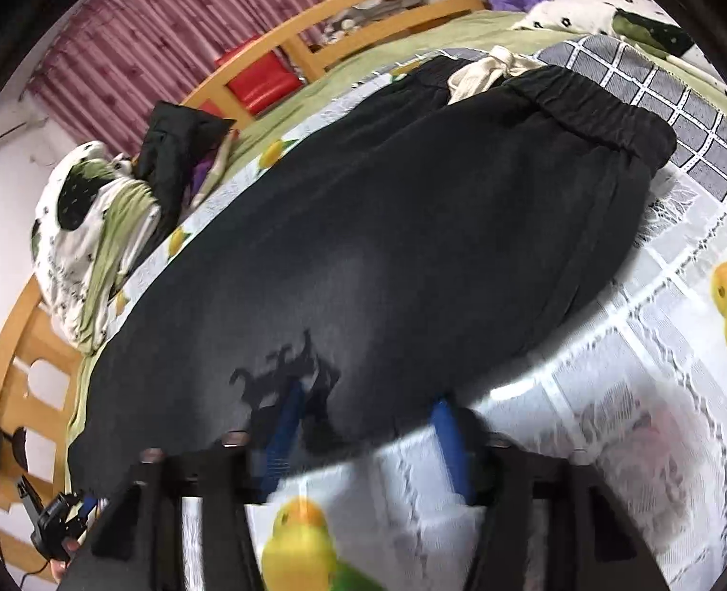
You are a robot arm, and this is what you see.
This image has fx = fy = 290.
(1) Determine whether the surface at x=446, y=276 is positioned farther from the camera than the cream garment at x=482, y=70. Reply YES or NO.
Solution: NO.
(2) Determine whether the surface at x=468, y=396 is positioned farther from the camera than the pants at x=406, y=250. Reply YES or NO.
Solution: NO.
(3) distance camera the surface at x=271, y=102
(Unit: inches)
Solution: 51.5 in, roughly.
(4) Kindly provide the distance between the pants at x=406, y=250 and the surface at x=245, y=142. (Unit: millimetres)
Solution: About 777 mm.
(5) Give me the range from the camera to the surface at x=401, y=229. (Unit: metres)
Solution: 0.140 m from the camera.
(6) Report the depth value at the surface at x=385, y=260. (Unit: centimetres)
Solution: It's 13.8 cm away.
